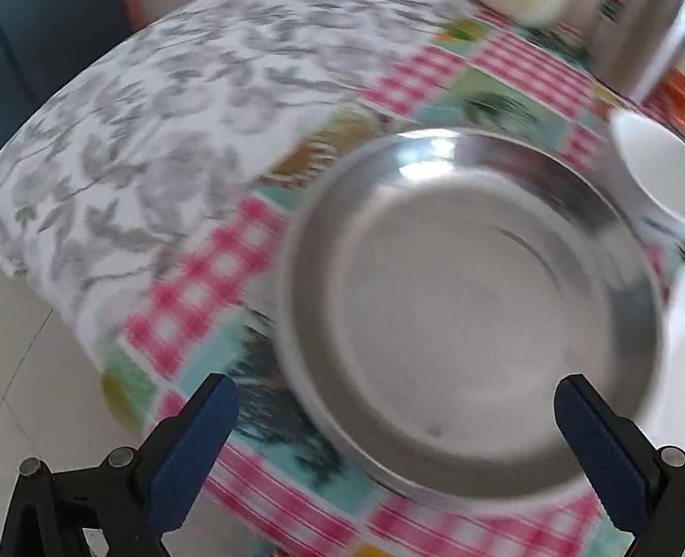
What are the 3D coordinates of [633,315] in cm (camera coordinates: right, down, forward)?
(18.3, 2.5, 18.5)

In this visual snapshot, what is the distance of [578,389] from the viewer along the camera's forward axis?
0.084 metres

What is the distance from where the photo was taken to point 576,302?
20.7 centimetres

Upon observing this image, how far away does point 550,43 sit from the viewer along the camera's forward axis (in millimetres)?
361

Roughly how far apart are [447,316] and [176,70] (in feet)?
1.114

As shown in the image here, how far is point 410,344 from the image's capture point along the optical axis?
0.198m

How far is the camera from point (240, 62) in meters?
0.308

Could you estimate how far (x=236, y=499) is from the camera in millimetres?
160

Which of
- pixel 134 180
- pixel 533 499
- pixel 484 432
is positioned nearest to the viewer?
pixel 533 499

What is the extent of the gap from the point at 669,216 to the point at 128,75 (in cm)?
49.9

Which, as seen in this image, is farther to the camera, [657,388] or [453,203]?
[453,203]

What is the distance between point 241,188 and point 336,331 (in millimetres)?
119

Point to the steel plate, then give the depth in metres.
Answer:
[469,290], 0.212 metres

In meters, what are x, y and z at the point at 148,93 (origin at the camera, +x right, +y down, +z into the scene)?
(-0.193, -0.173, 0.294)

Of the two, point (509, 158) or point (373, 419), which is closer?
point (373, 419)

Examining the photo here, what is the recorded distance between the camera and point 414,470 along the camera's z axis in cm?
14.9

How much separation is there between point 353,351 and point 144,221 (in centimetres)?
16.7

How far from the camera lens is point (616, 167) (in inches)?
7.70
